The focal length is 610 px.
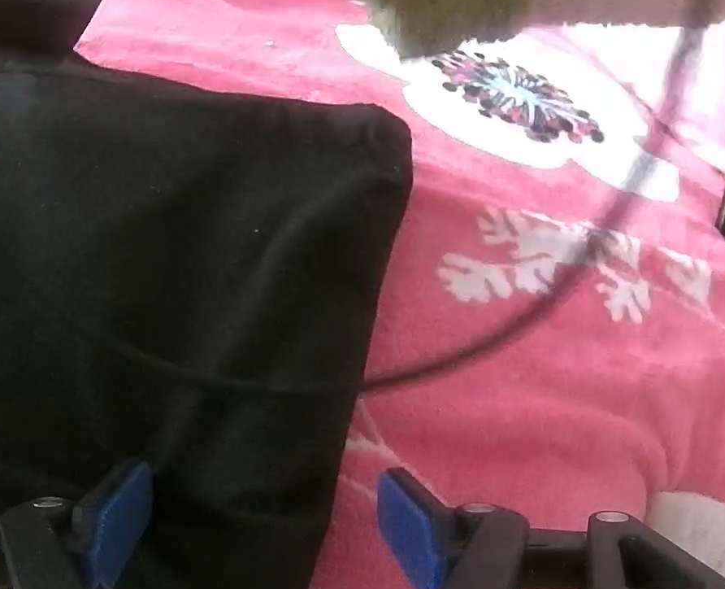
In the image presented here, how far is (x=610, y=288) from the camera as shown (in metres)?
0.276

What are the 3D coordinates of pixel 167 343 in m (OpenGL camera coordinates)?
(-0.057, -0.014, -0.172)

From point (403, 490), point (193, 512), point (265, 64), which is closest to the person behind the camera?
point (403, 490)

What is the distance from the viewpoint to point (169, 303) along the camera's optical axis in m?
0.182

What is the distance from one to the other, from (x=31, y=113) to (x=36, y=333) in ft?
0.371

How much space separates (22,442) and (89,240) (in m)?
0.073

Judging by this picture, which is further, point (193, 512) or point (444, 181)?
point (444, 181)

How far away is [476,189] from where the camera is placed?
297mm

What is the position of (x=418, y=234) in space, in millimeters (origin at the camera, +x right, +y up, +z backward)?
(24, 25, -259)

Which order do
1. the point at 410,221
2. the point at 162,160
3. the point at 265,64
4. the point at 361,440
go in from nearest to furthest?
the point at 361,440 → the point at 162,160 → the point at 410,221 → the point at 265,64

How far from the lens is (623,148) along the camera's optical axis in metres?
0.393

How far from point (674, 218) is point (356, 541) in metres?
0.297

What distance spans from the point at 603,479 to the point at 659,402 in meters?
0.060

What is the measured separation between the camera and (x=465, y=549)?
0.087 meters

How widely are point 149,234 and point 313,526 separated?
110 millimetres

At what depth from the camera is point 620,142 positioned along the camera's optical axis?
0.399 m

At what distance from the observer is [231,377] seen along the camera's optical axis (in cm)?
17.0

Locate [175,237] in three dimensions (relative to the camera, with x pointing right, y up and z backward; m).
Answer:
(-0.063, 0.020, -0.198)

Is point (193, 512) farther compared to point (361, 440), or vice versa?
point (361, 440)

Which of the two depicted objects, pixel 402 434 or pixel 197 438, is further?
pixel 402 434

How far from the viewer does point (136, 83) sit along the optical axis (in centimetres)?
25.2

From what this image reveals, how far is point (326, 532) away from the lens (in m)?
0.152

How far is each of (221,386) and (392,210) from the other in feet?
0.370
